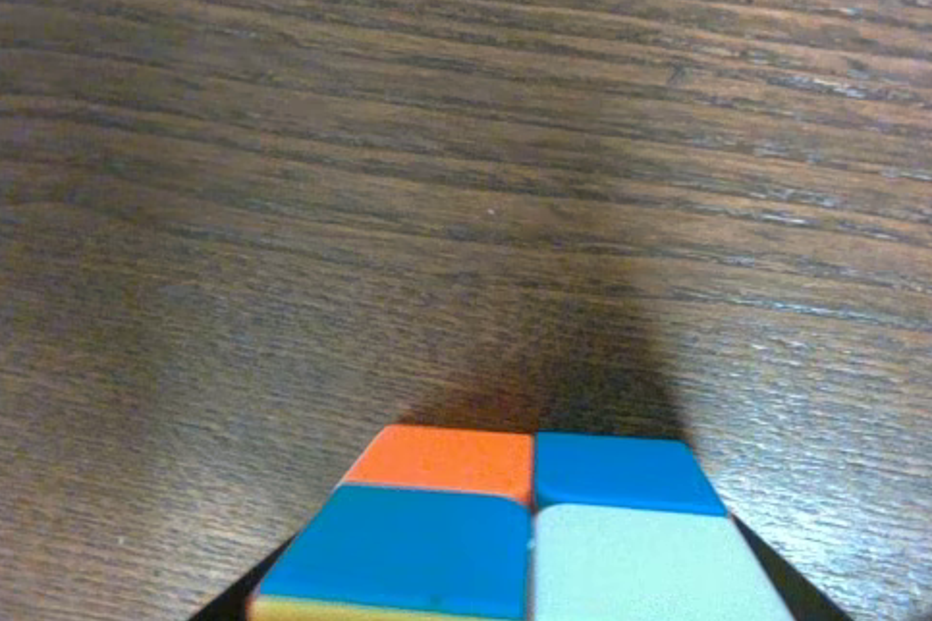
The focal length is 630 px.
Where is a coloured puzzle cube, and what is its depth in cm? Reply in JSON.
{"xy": [398, 591], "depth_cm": 5.7}
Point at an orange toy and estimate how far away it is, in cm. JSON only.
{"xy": [419, 458], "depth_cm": 8.6}
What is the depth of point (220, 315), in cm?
10.3
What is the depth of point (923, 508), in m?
0.10
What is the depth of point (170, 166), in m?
0.10
